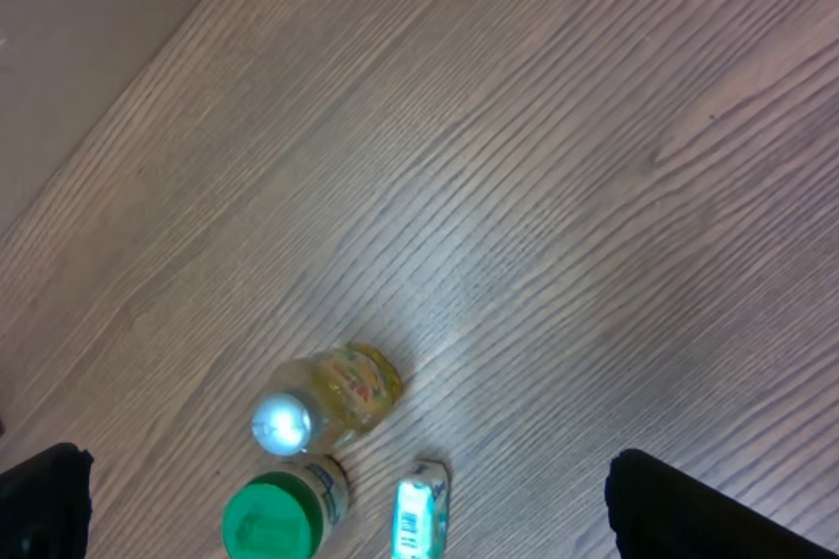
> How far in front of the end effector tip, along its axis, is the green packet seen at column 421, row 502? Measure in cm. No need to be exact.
18
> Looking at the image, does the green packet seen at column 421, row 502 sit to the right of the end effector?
yes
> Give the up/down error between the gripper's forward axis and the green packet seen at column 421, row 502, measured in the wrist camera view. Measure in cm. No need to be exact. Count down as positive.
20
